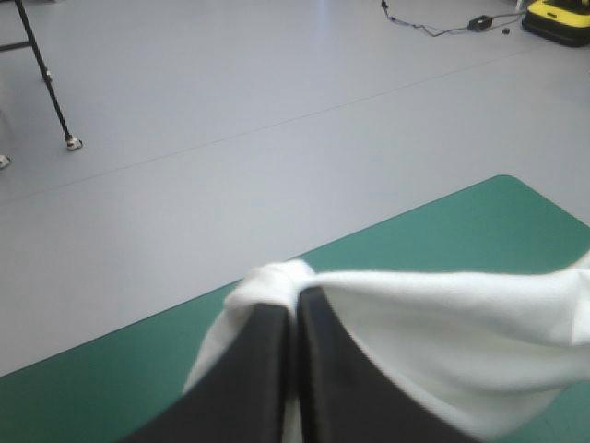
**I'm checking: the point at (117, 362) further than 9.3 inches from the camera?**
Yes

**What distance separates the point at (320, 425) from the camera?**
About 2.5 inches

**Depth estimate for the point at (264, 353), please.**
About 3.3 inches

